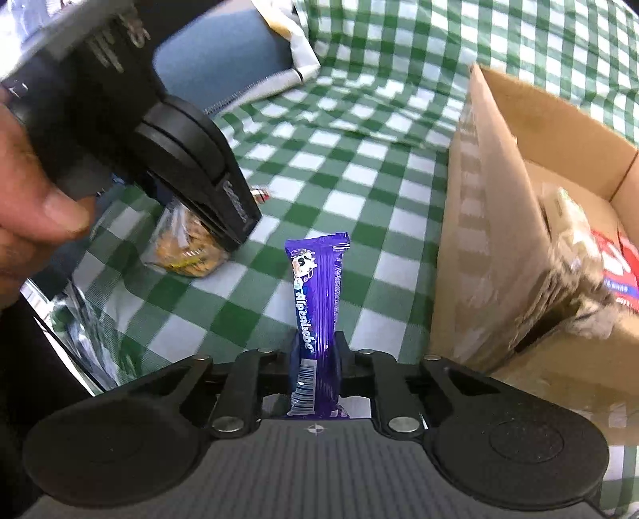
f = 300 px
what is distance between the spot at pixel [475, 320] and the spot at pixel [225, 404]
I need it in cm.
10.5
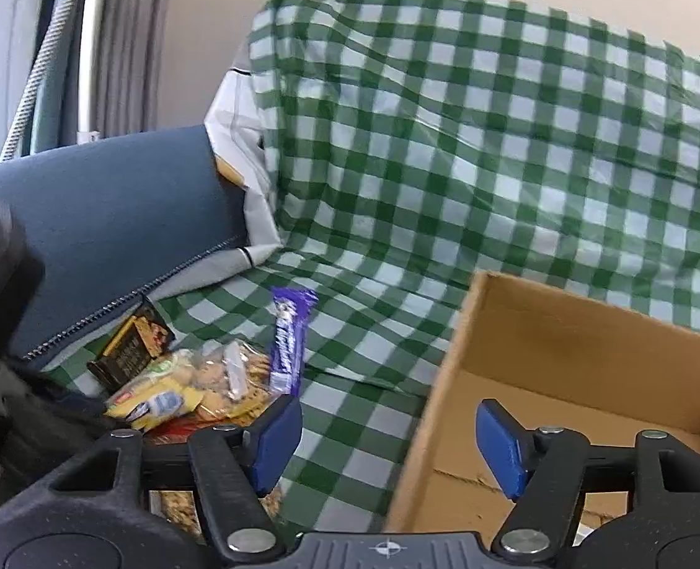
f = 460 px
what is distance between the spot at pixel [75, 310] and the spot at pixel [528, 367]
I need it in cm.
41.0
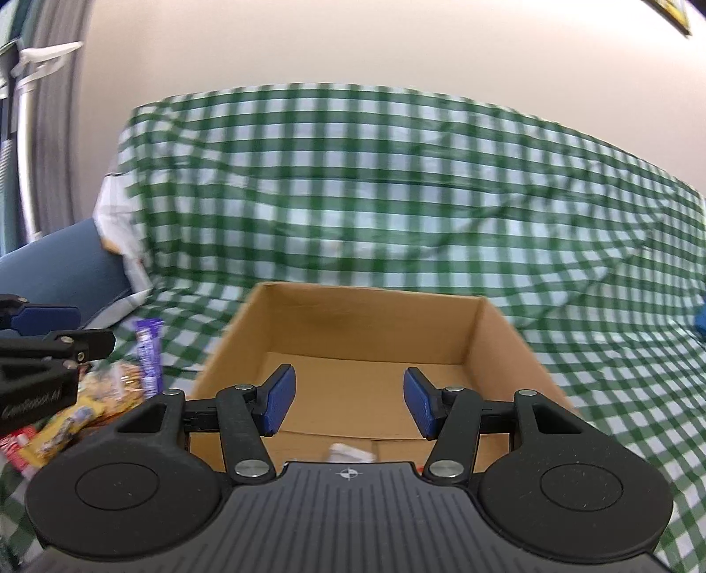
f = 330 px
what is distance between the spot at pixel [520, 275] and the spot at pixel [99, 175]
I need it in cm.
116.5
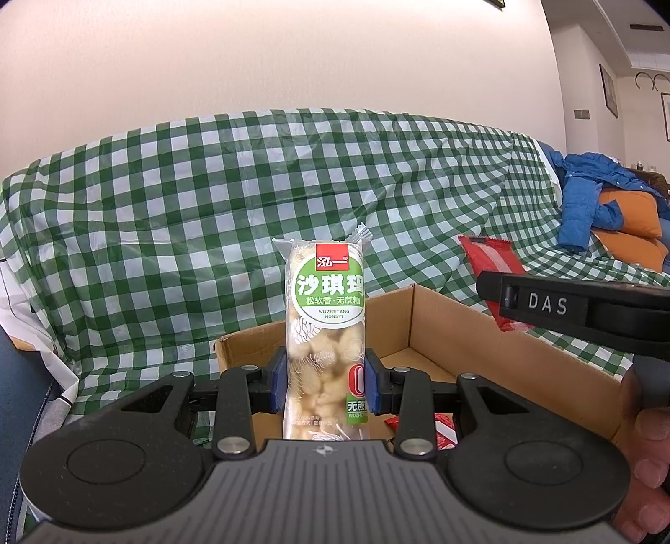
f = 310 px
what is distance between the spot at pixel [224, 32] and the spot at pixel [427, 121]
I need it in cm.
59.3
